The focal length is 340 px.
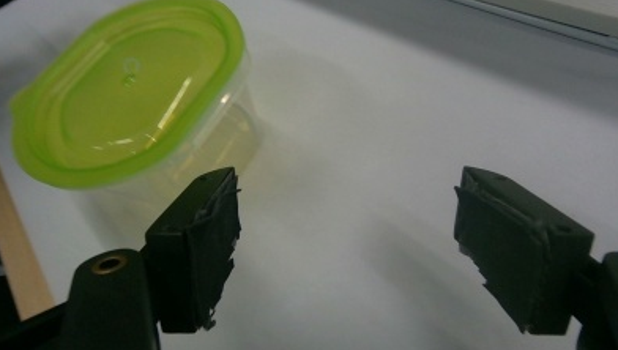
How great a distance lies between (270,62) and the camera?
0.220 m

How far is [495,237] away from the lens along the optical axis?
0.079 m

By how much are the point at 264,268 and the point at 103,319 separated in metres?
0.105

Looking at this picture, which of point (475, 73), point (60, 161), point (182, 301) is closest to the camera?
point (182, 301)

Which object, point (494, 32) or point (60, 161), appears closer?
point (60, 161)

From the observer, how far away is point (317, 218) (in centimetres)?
16.1

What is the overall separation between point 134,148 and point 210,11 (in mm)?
70

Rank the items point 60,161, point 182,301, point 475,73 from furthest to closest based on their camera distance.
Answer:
point 475,73 > point 60,161 > point 182,301

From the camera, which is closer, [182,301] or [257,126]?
[182,301]

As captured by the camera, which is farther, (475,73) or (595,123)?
(475,73)

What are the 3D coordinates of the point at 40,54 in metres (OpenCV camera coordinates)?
(-0.235, -0.106, 0.302)

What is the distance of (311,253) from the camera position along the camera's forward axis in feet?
0.506

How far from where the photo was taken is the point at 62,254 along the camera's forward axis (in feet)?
0.626

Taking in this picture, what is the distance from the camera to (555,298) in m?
0.067

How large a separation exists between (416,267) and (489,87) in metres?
0.099

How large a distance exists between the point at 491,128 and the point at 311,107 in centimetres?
9.3

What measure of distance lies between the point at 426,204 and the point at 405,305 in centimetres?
4.4

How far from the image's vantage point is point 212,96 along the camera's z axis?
131 mm

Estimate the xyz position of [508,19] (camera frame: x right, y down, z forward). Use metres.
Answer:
(0.110, -0.086, 0.184)

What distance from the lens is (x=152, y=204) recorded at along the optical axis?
0.192 metres

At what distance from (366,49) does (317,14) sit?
0.051 metres

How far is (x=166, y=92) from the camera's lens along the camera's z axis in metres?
0.144

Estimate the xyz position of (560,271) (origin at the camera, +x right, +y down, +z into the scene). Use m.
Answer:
(0.049, 0.019, 0.065)
